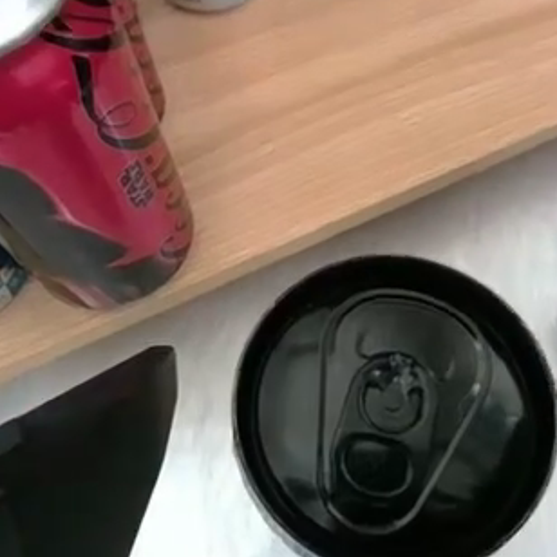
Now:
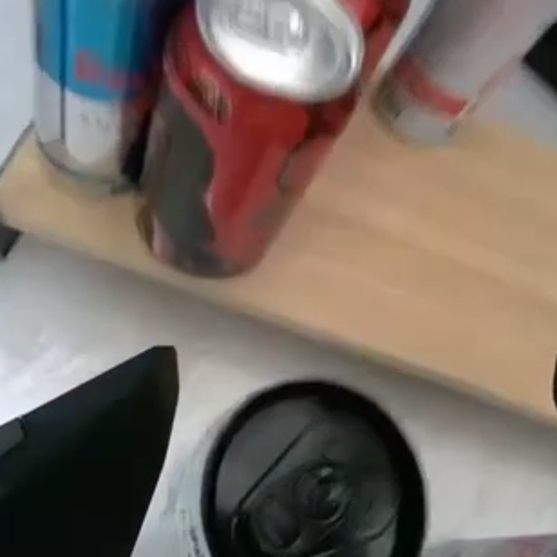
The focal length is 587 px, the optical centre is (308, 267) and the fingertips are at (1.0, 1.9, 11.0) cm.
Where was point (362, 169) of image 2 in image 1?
[214, 70]
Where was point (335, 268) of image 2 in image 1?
[267, 173]
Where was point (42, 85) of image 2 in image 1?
out of view
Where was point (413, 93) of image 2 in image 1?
out of view
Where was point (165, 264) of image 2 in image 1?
[114, 309]
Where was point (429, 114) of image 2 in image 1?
out of view
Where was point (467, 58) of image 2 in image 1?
out of view
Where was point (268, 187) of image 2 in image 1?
[112, 155]
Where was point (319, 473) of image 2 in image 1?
[373, 379]
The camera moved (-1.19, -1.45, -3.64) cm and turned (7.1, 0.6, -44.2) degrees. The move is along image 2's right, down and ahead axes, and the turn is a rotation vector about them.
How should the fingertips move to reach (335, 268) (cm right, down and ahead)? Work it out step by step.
Same point in image 1: (267, 173)
Lens distortion: small
With the camera's turn undone = (267, 173) rotated by (-7.1, -0.6, 44.2) degrees = (312, 235)
Disparity in y = 235 - 268 = -33 px
Pixels from centre = 235 - 267 = -32 px
Depth = (focal length * move down - pixels from centre * move ahead) / disparity = (587 * (-1.45) - (-32) * (-3.64)) / (-33) = (-851.15 - 116.48) / (-33) = -967.63 / (-33) = 29.3 cm
Right of the camera = (x - centre x) * depth / focal length = (335 - 308) * 29.3 / 587 = 1.3 cm
Down from the camera = (y - centre y) * depth / focal length = (268 - 267) * 29.3 / 587 = 0.0 cm
Offset = (right, down, depth) - fingertips = (1.3, 0.0, 29.3) - (1.0, 1.9, 11.0) = (0.3, -1.9, 18.3) cm
Is that point where the fingertips would close? no
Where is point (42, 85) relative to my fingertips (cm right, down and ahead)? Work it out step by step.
Same point in image 1: out of view, so can't triangulate
Estimated depth: about 21.3 cm
Right of the camera = (x - centre x) * depth / focal length = (42 - 308) * 21.3 / 587 = -9.7 cm
Down from the camera = (y - centre y) * depth / focal length = (85 - 267) * 21.3 / 587 = -6.6 cm
Offset = (right, down, depth) - fingertips = (-9.7, -6.6, 21.3) - (1.0, 1.9, 11.0) = (-10.7, -8.5, 10.3) cm
Is that point where the fingertips would close? no
